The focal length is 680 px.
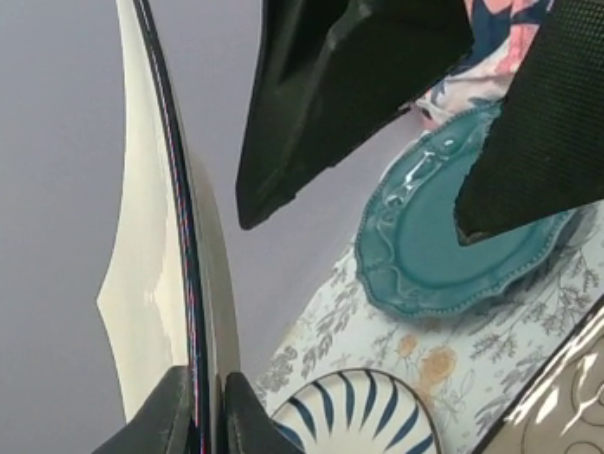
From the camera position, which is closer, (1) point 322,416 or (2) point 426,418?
(2) point 426,418

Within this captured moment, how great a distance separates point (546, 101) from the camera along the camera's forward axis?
0.623 ft

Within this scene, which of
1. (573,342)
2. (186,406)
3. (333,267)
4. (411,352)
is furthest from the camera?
(333,267)

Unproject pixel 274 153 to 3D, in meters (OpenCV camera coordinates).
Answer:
(-0.006, -0.016, 0.151)

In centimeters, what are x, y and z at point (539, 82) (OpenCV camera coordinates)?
(6.1, -3.7, 19.2)

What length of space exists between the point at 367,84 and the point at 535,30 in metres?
0.512

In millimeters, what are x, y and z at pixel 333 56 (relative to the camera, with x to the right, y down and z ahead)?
(5, -27, 113)

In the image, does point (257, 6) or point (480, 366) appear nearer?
point (480, 366)

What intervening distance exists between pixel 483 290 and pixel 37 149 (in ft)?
1.202

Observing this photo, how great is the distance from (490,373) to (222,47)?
350 millimetres

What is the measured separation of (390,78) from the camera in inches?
4.69

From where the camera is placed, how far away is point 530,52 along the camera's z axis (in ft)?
0.639

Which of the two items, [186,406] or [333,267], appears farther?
[333,267]

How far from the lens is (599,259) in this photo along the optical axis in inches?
18.72

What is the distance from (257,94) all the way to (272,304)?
1.744 ft

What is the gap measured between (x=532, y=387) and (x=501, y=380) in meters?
0.042

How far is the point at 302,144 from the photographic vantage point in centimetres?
13.5

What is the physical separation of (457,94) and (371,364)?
0.817ft

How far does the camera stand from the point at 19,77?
53.1 centimetres

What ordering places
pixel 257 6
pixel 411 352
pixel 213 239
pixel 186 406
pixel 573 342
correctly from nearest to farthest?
1. pixel 186 406
2. pixel 213 239
3. pixel 573 342
4. pixel 411 352
5. pixel 257 6

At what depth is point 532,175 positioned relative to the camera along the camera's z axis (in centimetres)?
19.1

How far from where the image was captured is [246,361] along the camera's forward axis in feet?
2.202

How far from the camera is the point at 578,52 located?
0.601 feet
